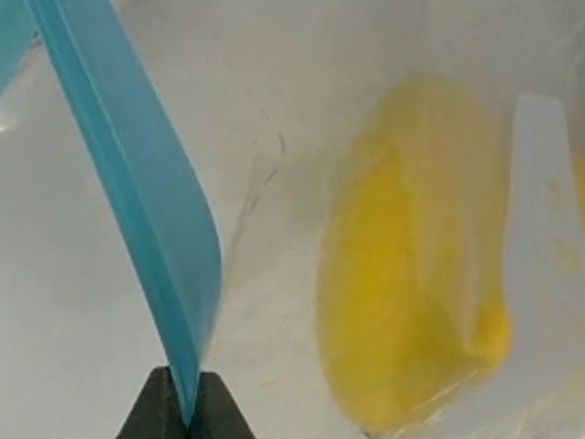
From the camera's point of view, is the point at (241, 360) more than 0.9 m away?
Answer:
no
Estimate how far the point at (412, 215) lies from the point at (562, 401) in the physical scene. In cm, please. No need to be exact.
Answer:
My estimate is 9 cm.
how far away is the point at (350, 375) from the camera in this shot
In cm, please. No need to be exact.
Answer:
34 cm or so.
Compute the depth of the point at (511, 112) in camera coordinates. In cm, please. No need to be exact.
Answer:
32 cm, roughly.
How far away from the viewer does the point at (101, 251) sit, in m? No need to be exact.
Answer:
Somewhere near 0.40 m.
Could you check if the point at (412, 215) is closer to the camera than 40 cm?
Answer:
yes
